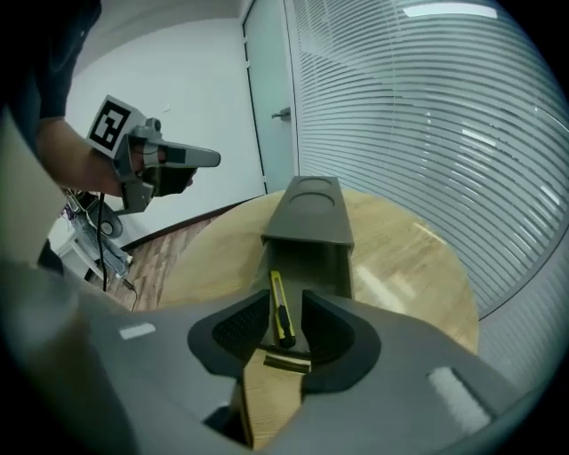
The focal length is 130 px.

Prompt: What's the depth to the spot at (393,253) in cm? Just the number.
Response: 21

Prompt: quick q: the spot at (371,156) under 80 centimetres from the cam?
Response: Yes.

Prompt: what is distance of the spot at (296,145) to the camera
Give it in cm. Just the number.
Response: 74

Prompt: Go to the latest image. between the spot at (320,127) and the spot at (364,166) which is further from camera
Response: spot at (320,127)

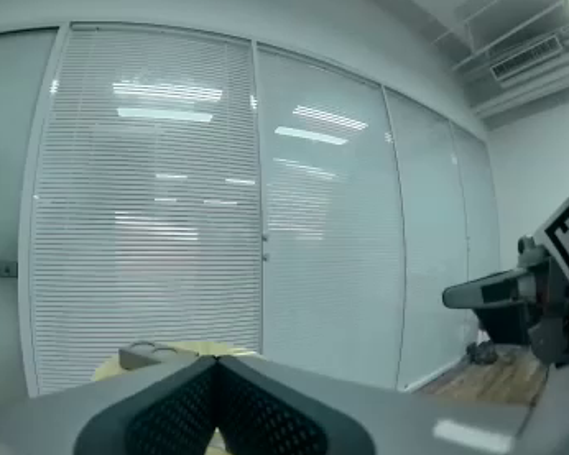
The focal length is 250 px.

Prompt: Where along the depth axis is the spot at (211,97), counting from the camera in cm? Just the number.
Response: 116

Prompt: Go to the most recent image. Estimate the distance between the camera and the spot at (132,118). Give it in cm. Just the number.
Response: 95

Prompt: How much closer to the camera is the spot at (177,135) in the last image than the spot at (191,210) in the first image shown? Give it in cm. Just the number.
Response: 52

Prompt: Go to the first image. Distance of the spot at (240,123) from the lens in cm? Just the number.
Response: 124

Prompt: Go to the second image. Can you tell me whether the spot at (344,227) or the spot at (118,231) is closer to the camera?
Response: spot at (118,231)

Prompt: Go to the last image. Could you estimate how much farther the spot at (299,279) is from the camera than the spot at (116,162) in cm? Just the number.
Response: 43

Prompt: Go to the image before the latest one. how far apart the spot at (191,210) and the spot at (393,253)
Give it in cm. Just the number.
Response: 202

